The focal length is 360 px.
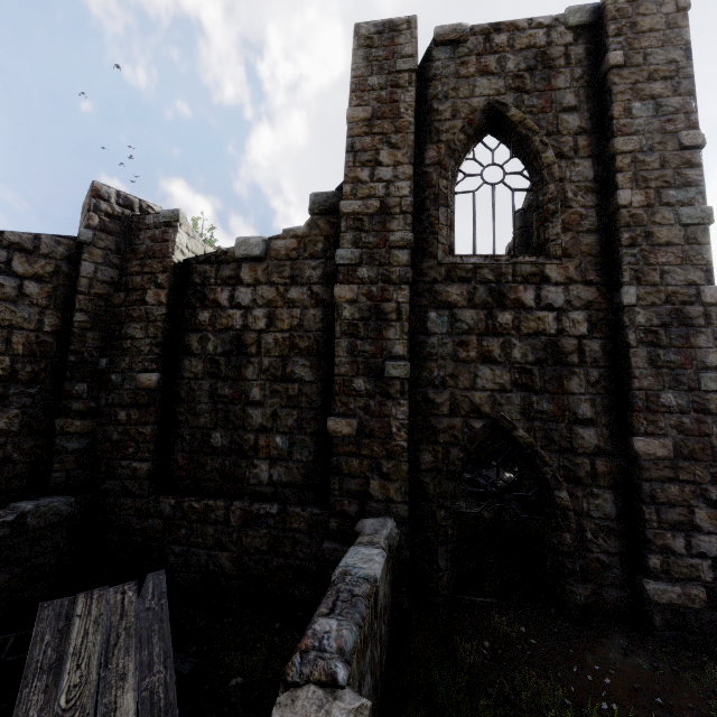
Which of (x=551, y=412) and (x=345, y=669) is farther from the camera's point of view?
(x=551, y=412)

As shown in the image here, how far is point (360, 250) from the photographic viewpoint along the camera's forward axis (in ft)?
21.1

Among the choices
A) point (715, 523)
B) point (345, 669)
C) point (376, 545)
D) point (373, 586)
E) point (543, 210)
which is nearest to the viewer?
point (345, 669)

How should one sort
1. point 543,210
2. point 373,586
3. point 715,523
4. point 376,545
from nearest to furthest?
point 373,586 → point 376,545 → point 715,523 → point 543,210

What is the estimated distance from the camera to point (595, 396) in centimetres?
582

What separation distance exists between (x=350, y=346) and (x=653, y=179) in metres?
5.72

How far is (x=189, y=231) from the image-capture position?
7.71 metres

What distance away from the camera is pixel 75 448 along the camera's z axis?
670cm

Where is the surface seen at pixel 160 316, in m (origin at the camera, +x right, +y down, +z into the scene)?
(-3.88, -0.82, 7.03)

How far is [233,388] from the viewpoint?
6867 millimetres

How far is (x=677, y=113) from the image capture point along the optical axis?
602 cm

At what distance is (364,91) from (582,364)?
6.54 meters

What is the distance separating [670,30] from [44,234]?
39.0 feet

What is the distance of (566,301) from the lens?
20.1 ft

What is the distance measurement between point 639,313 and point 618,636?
4.67 m

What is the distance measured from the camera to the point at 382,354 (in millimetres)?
6117

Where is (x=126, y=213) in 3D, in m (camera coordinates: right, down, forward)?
(-4.88, -3.04, 7.52)

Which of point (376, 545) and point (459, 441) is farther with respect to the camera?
point (459, 441)

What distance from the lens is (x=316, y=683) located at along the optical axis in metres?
2.29

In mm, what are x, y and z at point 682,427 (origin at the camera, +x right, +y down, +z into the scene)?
(4796, 1019, 5301)

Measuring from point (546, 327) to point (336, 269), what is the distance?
387 cm

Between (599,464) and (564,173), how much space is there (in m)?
5.09
